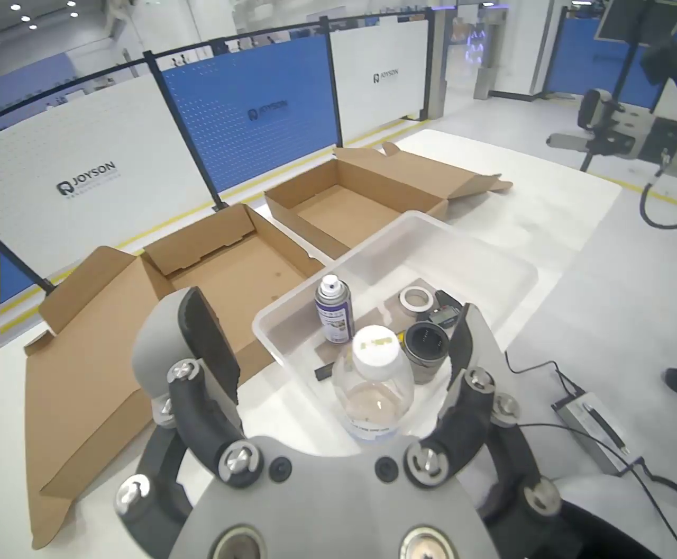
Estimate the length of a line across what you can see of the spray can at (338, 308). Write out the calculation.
True size ≈ 4.2 cm
Edge pixels: (317, 311), (351, 307)
Size in the image = √((351 - 317)² + (311 - 307)²) = 34 px
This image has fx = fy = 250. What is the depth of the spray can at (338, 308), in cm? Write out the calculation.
Depth = focal length × true size / size in the image = 250 × 4.2 / 34 = 30.9 cm
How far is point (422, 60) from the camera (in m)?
2.74
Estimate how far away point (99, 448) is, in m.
0.24
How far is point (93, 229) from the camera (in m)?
1.86
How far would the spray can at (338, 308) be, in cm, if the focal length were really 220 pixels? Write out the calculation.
Depth = focal length × true size / size in the image = 220 × 4.2 / 34 = 27.2 cm
